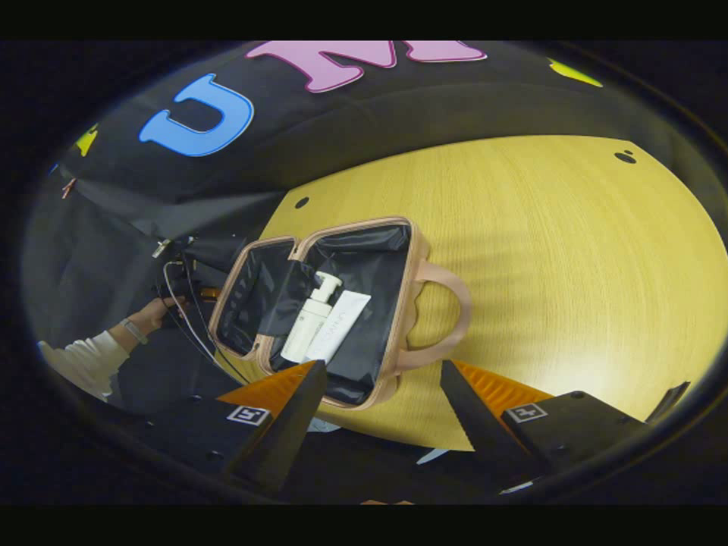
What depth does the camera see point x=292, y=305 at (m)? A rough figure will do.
Its depth is about 0.37 meters.
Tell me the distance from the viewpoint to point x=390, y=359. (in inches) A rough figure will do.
The camera is 9 inches from point x=390, y=359.
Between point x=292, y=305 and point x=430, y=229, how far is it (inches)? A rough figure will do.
I'd say 11 inches.
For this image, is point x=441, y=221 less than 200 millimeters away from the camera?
No.
